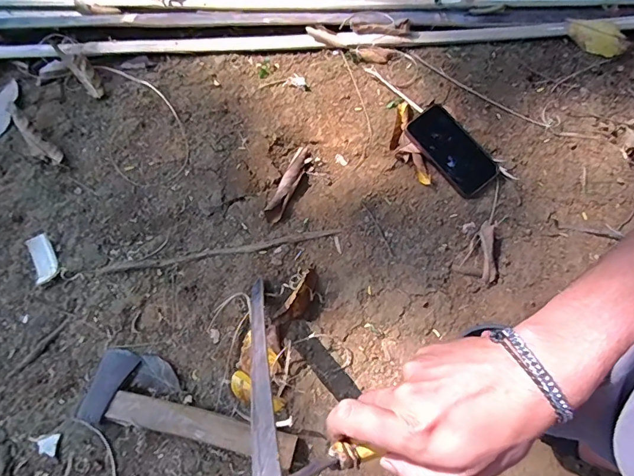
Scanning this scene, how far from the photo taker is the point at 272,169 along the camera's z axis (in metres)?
0.685

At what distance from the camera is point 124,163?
702 mm

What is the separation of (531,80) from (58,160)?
2.515 feet

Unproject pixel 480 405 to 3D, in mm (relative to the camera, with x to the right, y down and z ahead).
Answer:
(97, 99, 260)

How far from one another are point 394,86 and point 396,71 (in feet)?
0.107

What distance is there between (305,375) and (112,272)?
0.306 m

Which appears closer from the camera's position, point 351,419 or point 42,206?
point 351,419

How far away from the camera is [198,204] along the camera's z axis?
26.52 inches

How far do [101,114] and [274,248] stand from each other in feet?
1.207

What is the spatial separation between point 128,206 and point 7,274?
0.613 feet

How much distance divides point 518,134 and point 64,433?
76.1cm

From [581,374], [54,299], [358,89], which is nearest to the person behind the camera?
[581,374]

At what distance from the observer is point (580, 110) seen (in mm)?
694

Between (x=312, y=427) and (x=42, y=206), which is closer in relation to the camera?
(x=312, y=427)

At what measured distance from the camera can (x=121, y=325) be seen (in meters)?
0.621

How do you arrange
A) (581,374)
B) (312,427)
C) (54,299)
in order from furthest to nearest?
(54,299)
(312,427)
(581,374)

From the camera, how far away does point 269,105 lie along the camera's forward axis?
71.5 cm

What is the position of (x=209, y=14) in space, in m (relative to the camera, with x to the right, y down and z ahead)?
(-0.190, -0.395, 0.790)

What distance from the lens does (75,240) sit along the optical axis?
66.3 cm

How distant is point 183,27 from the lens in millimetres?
788

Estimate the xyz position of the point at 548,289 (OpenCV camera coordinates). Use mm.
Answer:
(327, 73, 614)

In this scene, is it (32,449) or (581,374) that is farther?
(32,449)

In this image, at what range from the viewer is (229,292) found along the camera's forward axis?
631mm
